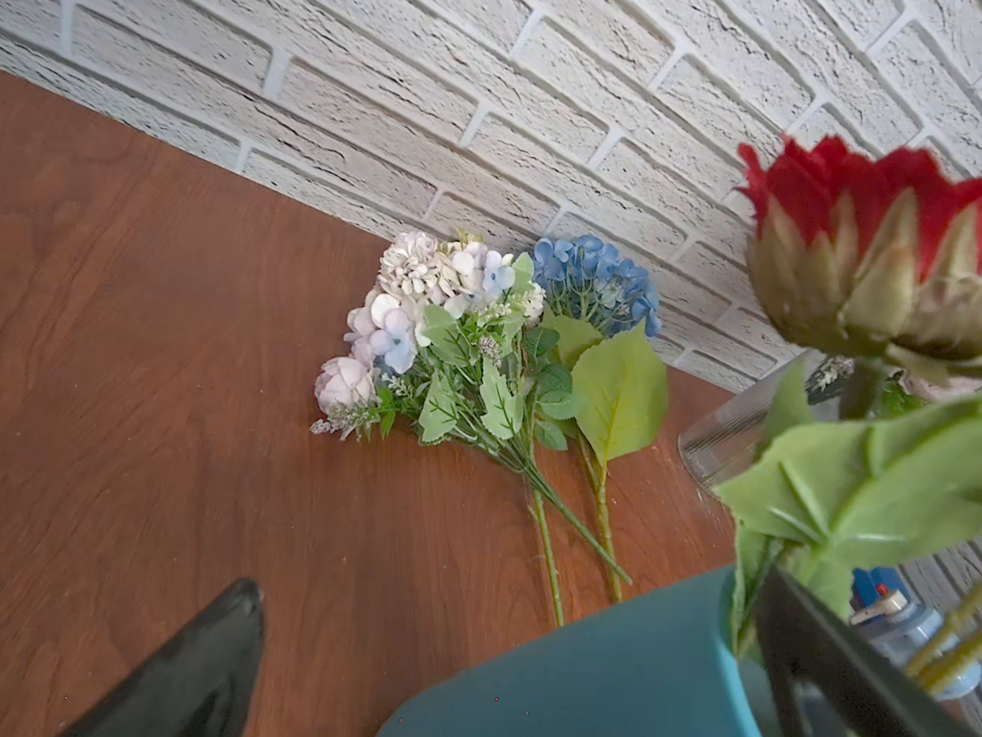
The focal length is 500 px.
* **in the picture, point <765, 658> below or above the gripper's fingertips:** below
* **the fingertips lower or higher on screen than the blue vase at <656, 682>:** higher
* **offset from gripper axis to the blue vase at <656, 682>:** right 0.038 m; down 0.055 m
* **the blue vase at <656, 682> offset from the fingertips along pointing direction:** 0.015 m
